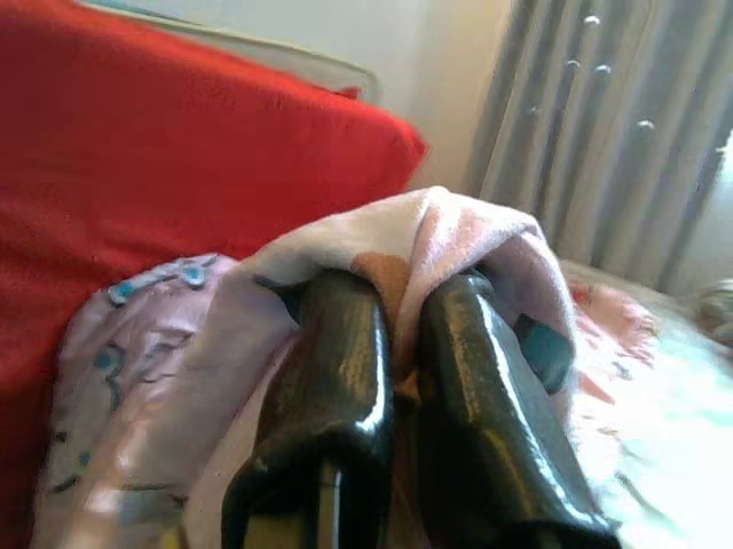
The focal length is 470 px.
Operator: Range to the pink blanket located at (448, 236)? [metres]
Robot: 0.088 m
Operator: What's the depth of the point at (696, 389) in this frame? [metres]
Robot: 0.903 m
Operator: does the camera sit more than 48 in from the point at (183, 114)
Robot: no
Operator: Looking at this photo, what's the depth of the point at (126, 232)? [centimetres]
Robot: 56.5 cm
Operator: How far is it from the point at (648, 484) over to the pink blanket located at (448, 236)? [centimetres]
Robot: 74.9 cm
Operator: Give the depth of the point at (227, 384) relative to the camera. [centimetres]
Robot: 11.4 cm
